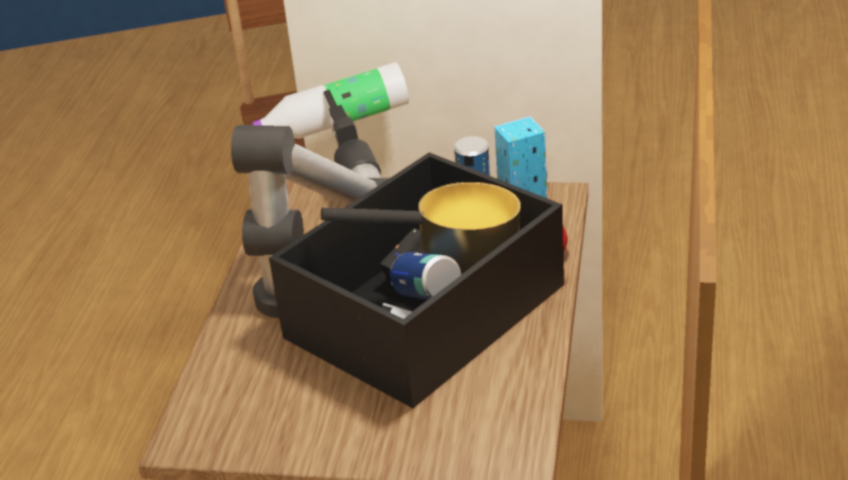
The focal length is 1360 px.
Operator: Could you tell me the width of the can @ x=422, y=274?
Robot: About 0.07 meters.
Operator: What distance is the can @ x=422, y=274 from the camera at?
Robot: About 2.17 meters.
